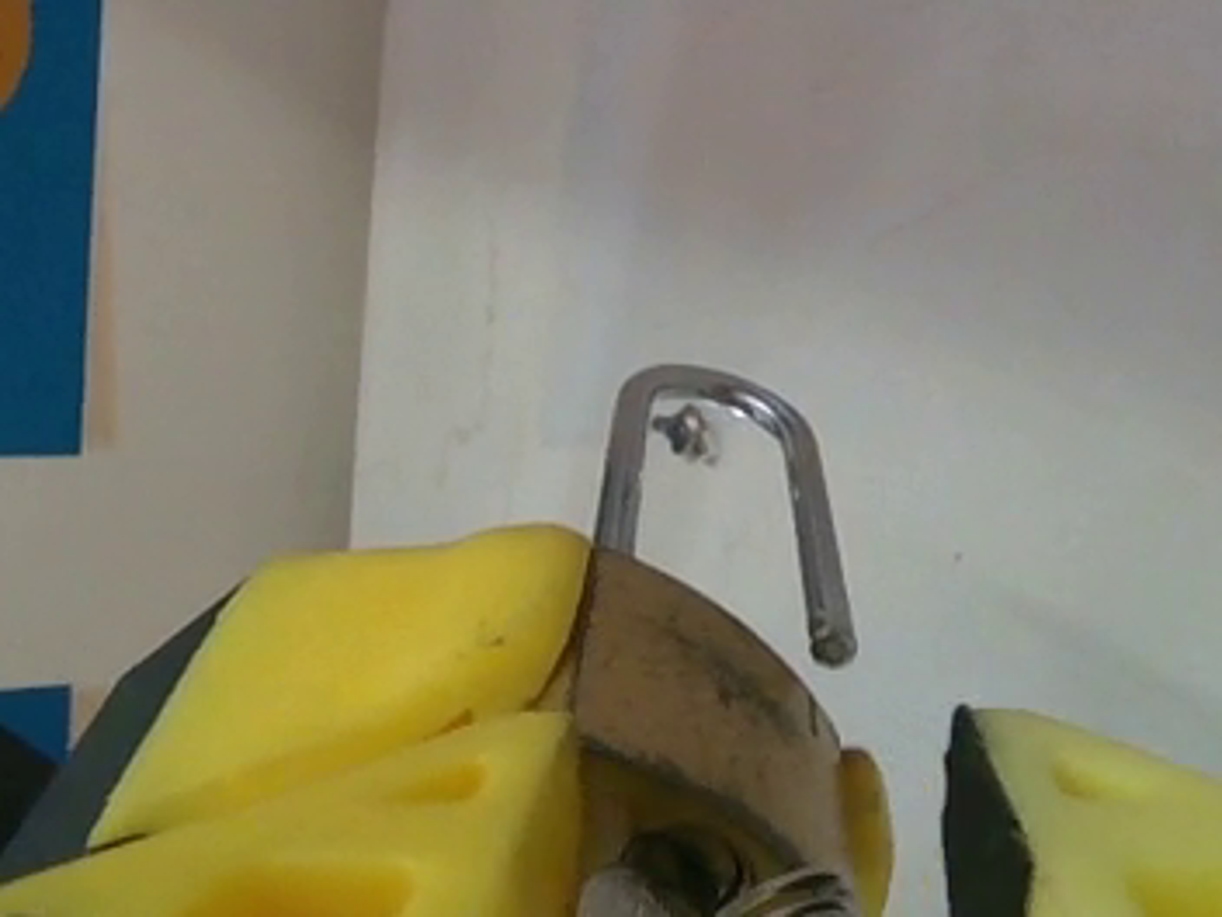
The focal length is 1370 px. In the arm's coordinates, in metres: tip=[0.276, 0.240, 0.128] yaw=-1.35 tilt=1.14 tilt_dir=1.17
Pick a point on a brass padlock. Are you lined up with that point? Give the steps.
Brass padlock: at (723, 915)
Spot straight below the gripper: (769, 779)
Gap right in the picture ≈ -0.004 m
Gap up in the picture ≈ -0.010 m
Picture right, in the arm's axes = (cos(yaw), sin(yaw)) = (cos(-1.35), sin(-1.35)) = (0.219, -0.976)
Picture up, in the arm's axes = (-sin(yaw), cos(yaw)) = (0.976, 0.219)
Move = gap right × picture right + gap up × picture up = -0.004 × (0.219, -0.976) + (-0.010) × (0.976, 0.219) = (-0.011, 0.002) m
New position = tip + move = (0.276, 0.240) + (-0.011, 0.002) = (0.265, 0.242) m
Distance to move = √((-0.011)² + 0.002²) = 0.011 m
Lined up (within 0.02 m)? 0.011 < 0.02, so yes
